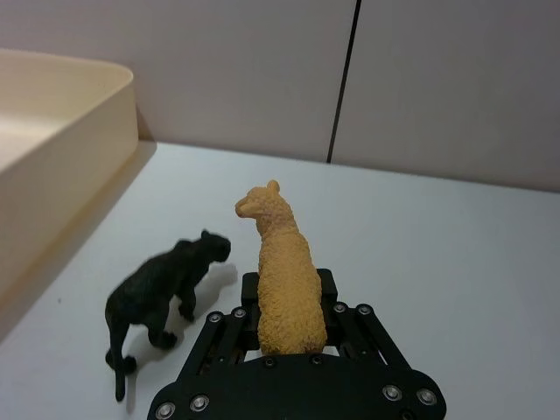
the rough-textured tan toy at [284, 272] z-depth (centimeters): 15.3
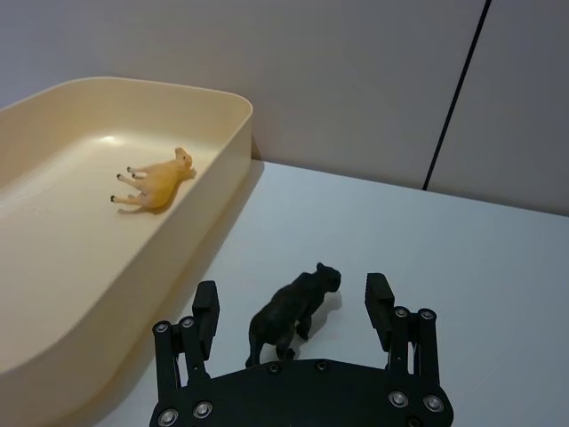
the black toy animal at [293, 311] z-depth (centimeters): 22.3
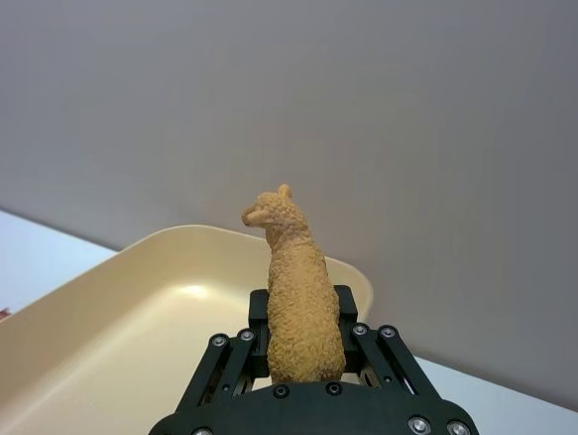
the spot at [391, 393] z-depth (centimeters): 10.9
